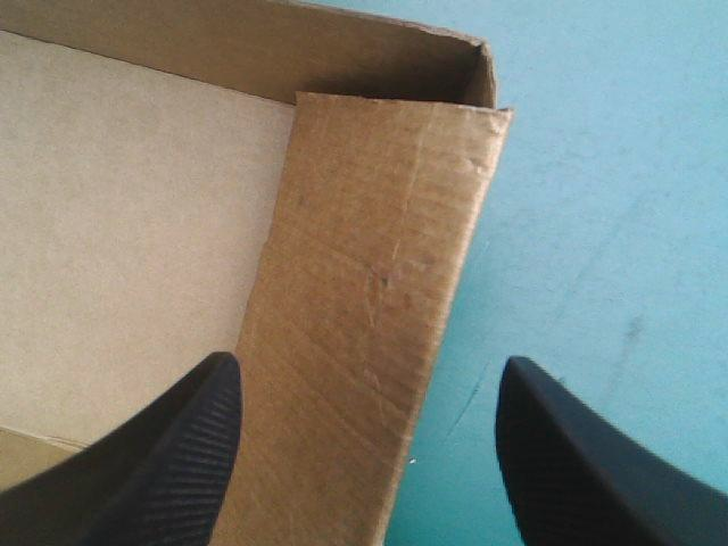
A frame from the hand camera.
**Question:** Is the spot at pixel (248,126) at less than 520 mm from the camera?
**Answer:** yep

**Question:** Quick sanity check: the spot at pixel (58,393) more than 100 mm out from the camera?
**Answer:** yep

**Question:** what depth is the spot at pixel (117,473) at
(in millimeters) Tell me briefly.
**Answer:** Depth: 74 mm.

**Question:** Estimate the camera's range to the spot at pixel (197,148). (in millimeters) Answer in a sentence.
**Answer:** I'd say 244 mm.

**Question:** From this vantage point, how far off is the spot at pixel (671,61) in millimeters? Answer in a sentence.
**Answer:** I'd estimate 232 mm.

